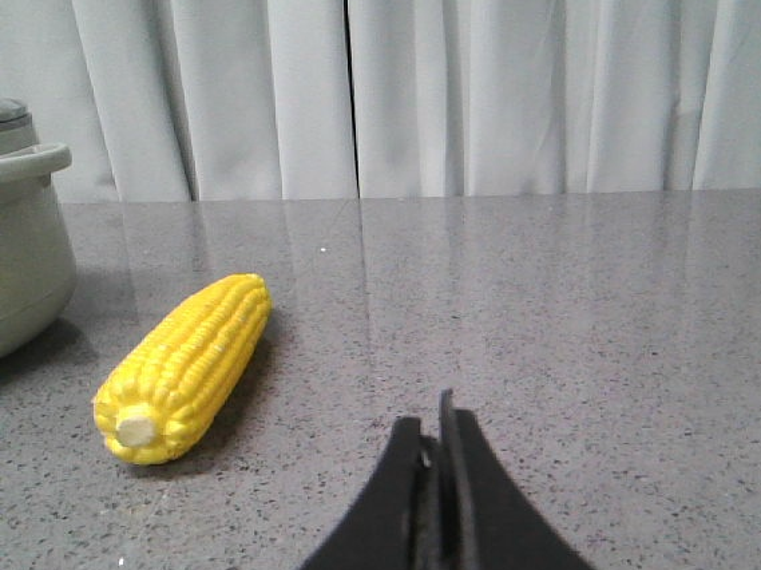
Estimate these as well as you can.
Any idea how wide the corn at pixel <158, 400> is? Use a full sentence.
The real-world width of the corn at pixel <158, 400> is close to 5.0 cm.

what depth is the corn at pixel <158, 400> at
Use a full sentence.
The camera sees the corn at pixel <158, 400> at a depth of 27.5 cm.

